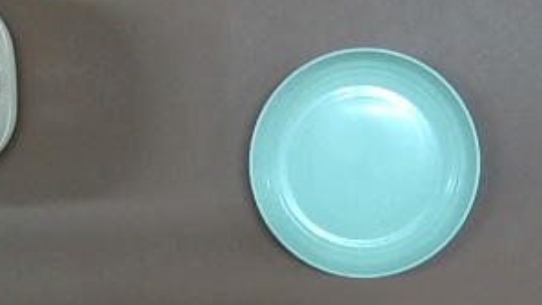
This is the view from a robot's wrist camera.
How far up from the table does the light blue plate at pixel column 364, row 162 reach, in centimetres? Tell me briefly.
Its top is 1.9 centimetres up.
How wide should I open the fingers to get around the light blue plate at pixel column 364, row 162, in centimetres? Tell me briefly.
About 19.8 centimetres across.
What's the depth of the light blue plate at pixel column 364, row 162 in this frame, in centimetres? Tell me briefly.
It's 61.9 centimetres away.
